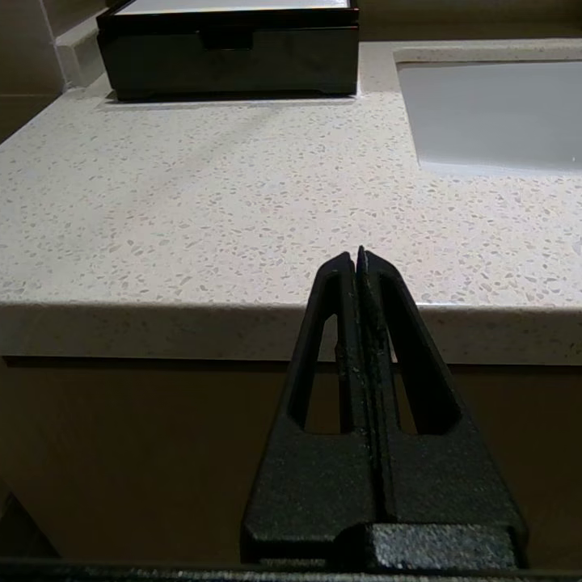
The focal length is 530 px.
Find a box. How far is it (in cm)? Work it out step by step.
Location: (228, 57)
Opposite edges: (100, 50), (358, 50)
Apparent size = 358 - 100 = 258 px
Actual size ≈ 21.3 cm
Depth = focal length × actual size / apparent size = 530 × 21.3 / 258 = 43.8 cm
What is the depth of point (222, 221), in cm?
30.5
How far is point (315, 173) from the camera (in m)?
0.348
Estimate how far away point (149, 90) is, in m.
0.452
